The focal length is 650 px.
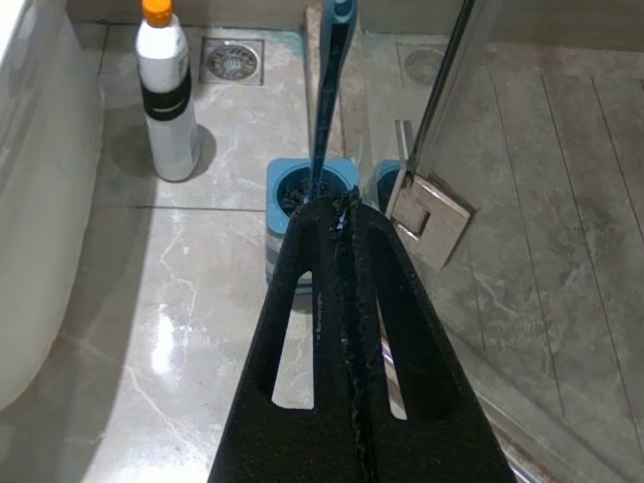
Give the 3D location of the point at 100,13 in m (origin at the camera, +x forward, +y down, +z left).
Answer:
(0.936, -0.341, 0.333)

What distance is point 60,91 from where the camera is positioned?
0.658 meters

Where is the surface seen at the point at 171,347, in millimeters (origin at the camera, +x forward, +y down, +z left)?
(726, 121, 175)

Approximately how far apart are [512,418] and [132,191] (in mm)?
525

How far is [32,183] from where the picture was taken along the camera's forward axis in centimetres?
60.2

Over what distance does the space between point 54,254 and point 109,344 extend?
119 millimetres

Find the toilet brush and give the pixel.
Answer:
(331, 70)

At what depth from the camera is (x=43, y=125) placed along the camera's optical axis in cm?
61.7

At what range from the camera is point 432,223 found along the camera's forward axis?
507mm

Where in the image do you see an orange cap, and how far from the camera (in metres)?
[158,10], 0.645 metres

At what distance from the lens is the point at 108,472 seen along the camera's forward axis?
2.140 ft

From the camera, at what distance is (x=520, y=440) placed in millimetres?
673

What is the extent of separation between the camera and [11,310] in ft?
1.976

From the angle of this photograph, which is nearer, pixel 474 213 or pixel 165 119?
pixel 474 213

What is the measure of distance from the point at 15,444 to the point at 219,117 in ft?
1.618

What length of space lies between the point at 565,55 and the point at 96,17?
0.791m

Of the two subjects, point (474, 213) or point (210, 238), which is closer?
point (474, 213)

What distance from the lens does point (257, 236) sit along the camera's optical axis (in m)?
0.814
